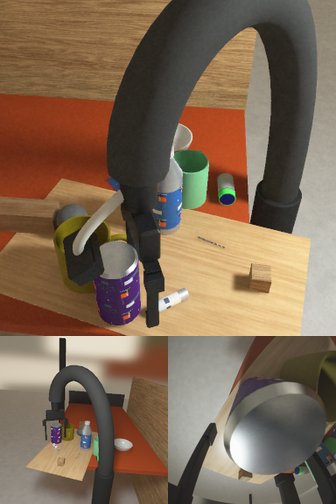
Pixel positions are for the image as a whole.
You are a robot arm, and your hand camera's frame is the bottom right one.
Current distance from fingertips to the ball? No need to be exact.

26 centimeters

My fingers vs the mug near 327,380: how far apart, left to right? No need to be exact.

right by 13 centimeters

in gripper frame, up/down to the block near 244,475? No need to be exact.

down by 17 centimeters

How far do the fingertips need to slide left or right to match up with the battery? No need to be exact.

right by 19 centimeters

Up or down from the gripper's aim in the wrist cam: how far to the battery? No need to be exact.

down by 21 centimeters

Is the gripper to the left of the block near 244,475 in the image? (yes/no)

no

In the gripper's frame, what's the up/down move from the current aim to the mug near 327,380? No need to be exact.

up by 8 centimeters

What is the depth gap between the gripper fingertips and the battery, along the approach direction only? No need to be exact.

2 centimeters

